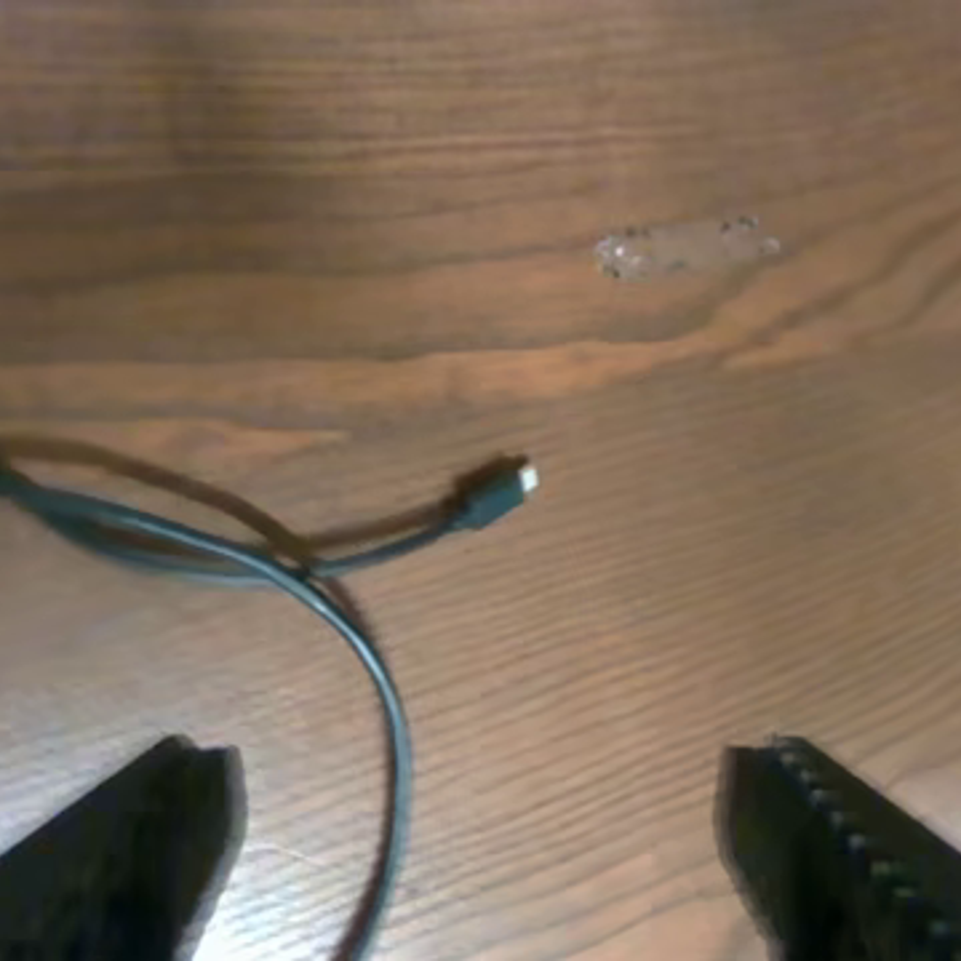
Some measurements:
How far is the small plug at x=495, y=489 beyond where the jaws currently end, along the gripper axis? 17cm.
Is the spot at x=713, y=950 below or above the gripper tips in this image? Below.
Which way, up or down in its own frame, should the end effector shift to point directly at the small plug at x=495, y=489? Down.
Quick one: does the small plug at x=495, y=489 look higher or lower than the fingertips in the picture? Higher.
